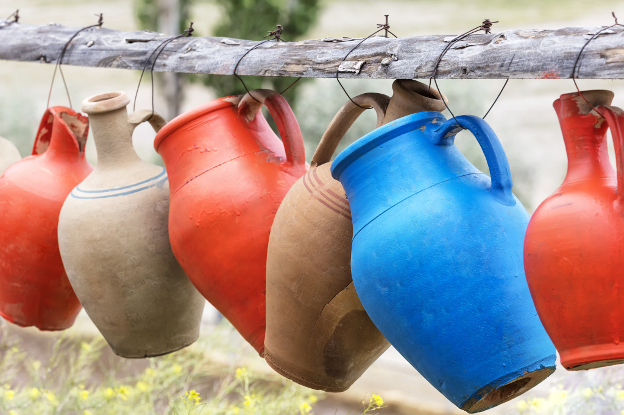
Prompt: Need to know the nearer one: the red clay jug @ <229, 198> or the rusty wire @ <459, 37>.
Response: The rusty wire

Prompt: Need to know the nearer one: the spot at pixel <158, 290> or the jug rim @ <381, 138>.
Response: The jug rim @ <381, 138>

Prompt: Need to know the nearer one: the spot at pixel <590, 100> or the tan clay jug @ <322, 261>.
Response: The spot at pixel <590, 100>

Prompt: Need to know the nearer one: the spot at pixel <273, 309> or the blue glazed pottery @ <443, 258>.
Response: The blue glazed pottery @ <443, 258>

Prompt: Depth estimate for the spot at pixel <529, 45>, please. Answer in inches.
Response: 38.4 in

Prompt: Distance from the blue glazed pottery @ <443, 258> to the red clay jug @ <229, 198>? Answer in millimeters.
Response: 327 mm

